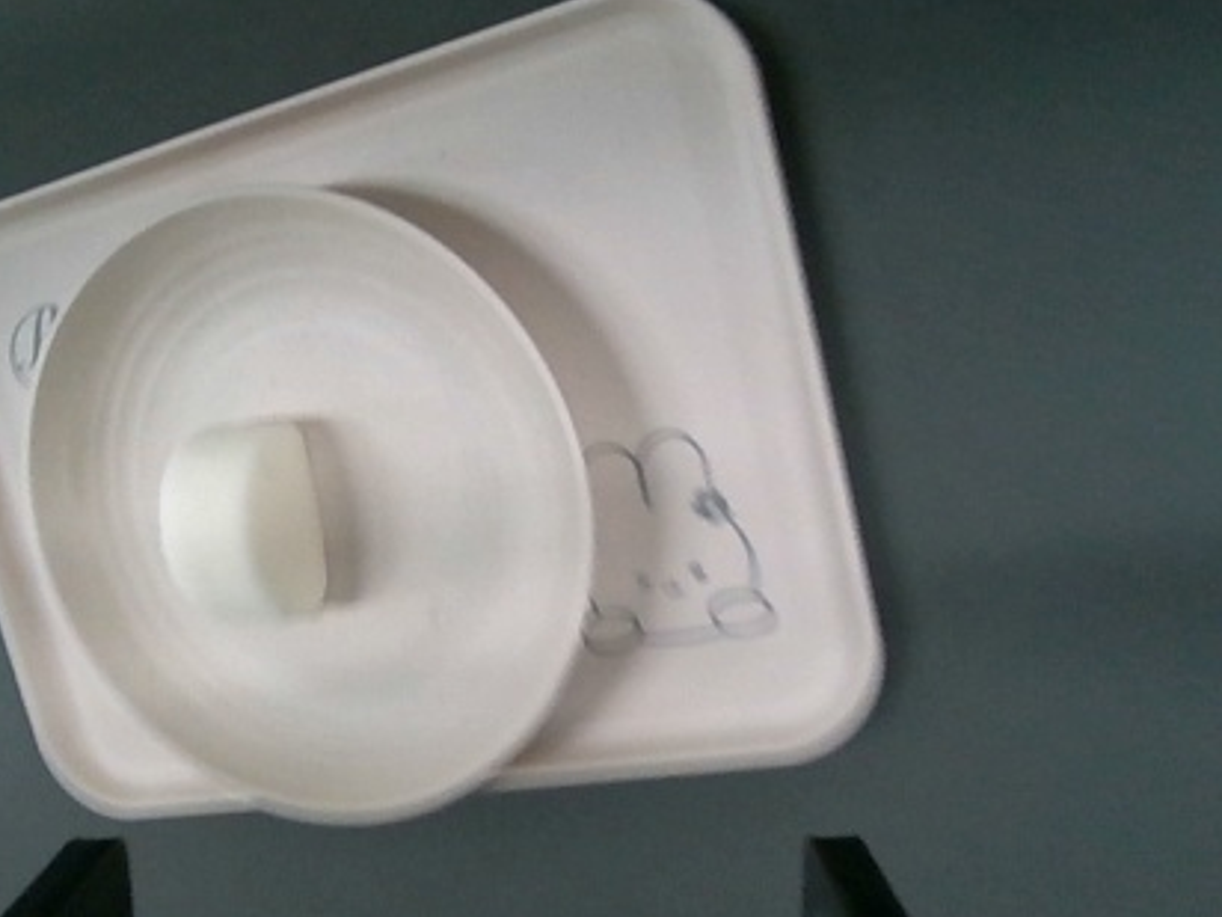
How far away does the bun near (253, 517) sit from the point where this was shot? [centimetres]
36.7 centimetres

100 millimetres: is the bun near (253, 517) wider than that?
Nope

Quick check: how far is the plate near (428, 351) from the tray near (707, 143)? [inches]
3.9 inches

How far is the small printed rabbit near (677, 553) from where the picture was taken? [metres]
0.332 metres

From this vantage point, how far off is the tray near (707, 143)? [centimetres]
30.5 centimetres

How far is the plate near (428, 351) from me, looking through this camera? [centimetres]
34.3 centimetres

